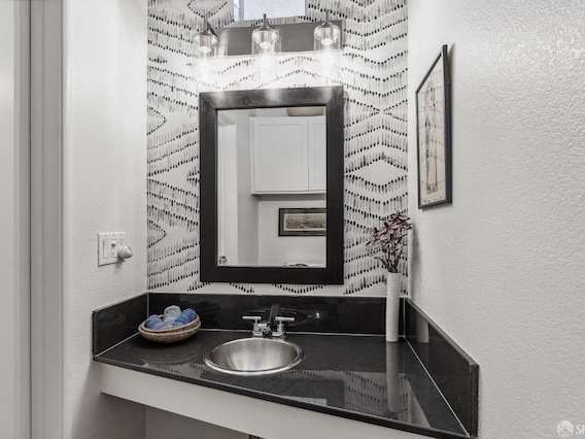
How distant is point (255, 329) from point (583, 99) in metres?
1.29

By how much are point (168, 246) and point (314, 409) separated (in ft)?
3.30

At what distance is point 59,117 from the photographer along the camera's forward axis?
1.09 meters

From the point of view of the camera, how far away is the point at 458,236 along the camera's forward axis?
82 centimetres

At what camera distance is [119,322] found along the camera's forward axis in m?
1.35

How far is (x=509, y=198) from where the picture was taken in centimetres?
59

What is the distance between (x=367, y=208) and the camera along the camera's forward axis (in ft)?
4.78

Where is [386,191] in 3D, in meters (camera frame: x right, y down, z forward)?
(0.41, -0.12, 1.44)

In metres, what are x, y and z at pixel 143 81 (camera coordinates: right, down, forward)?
(-0.68, -0.63, 1.55)

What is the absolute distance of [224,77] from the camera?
1553 mm

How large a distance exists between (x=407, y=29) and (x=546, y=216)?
4.09 ft

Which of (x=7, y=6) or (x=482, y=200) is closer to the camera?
(x=482, y=200)

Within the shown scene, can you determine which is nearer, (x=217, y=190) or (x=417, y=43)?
(x=417, y=43)

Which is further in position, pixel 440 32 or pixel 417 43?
pixel 417 43

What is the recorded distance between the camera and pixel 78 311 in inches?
45.1

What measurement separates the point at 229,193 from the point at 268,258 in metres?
0.35

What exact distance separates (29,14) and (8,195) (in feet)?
1.93

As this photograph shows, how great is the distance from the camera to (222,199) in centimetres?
155

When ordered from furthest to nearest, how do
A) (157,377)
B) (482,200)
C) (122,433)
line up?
(122,433), (157,377), (482,200)

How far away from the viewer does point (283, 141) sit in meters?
1.49

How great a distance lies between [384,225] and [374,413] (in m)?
0.69

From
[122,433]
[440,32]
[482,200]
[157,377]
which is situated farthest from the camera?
[122,433]

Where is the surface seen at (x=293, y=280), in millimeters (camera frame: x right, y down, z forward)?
(3, 269, 1485)
